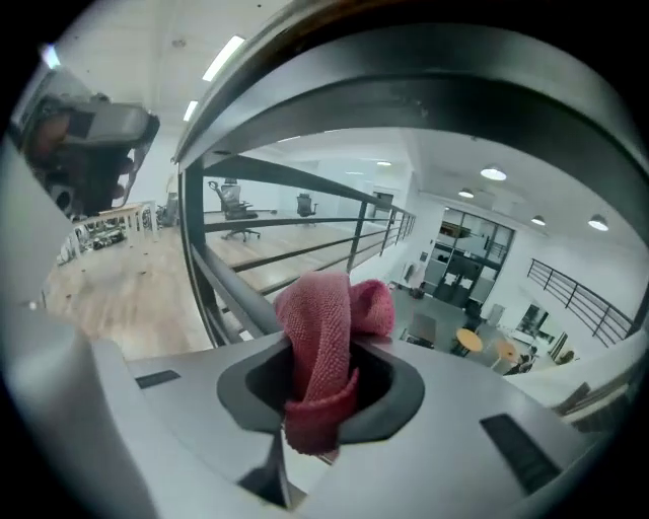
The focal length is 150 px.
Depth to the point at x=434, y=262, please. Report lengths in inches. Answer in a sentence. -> The range from the camera to the point at x=434, y=262 is 276.9 inches.
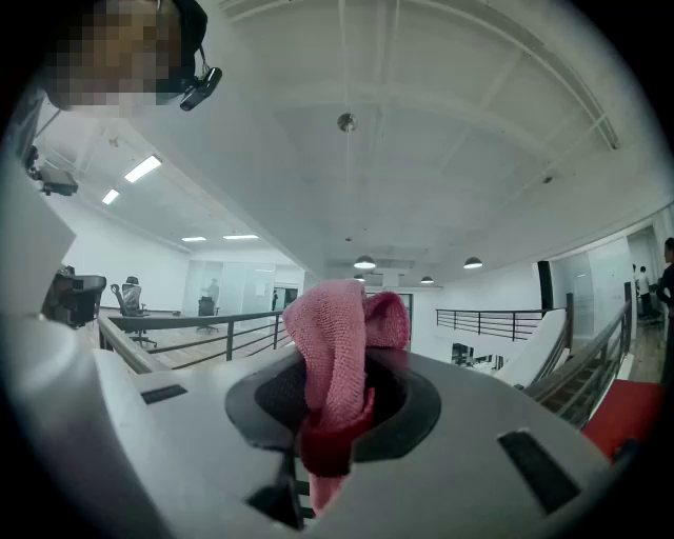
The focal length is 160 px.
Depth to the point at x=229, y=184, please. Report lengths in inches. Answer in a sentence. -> The range from the camera to the point at x=229, y=184 is 52.9 inches.
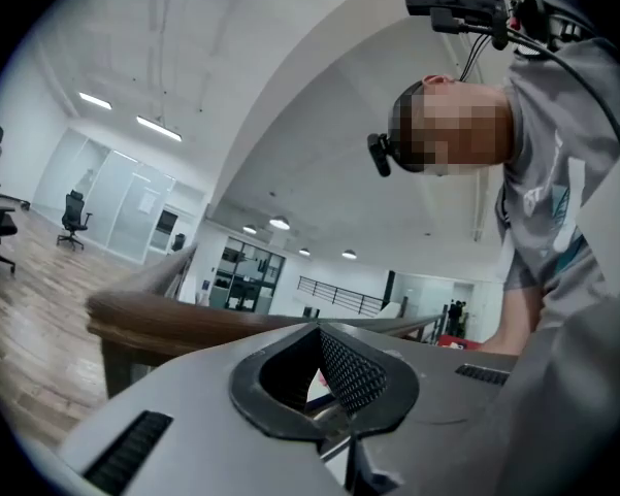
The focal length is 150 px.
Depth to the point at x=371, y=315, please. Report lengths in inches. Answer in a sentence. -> The range from the camera to the point at x=371, y=315 is 249.9 inches.
